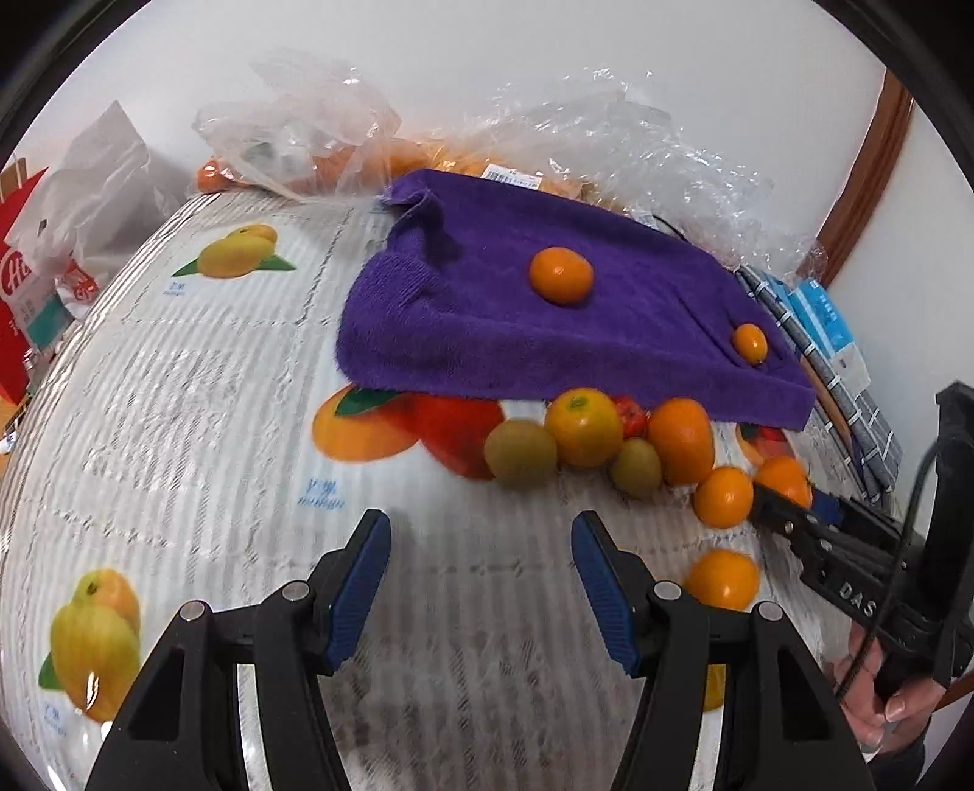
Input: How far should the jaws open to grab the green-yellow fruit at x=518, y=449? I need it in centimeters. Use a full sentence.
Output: The span of the green-yellow fruit at x=518, y=449 from edge to edge is 2.8cm.
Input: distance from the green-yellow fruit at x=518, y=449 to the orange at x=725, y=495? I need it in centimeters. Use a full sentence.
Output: The estimated distance from the orange at x=725, y=495 to the green-yellow fruit at x=518, y=449 is 10.2cm.
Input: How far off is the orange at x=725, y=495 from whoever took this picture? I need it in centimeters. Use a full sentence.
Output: The distance between the lens and the orange at x=725, y=495 is 14.4cm.
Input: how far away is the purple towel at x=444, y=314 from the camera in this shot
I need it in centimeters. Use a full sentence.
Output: Relative to the camera, the purple towel at x=444, y=314 sits at a depth of 13.9cm.
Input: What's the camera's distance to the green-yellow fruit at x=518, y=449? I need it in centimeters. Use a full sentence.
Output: From the viewpoint of this photo, the green-yellow fruit at x=518, y=449 is 13.6cm away.
